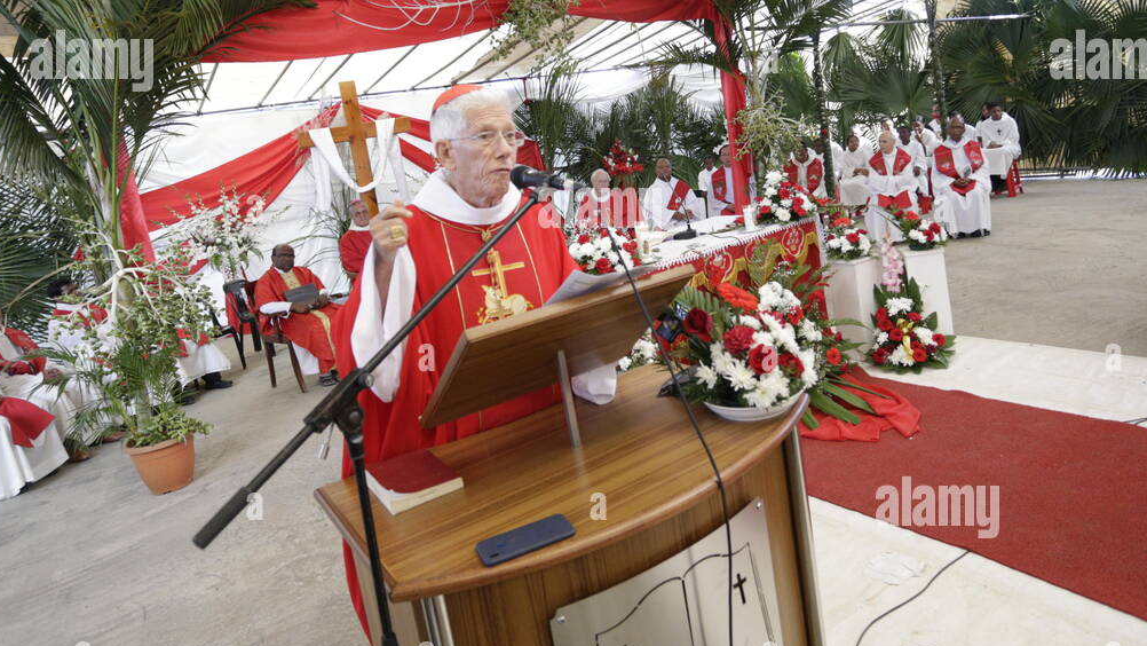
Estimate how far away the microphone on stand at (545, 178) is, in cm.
180.8
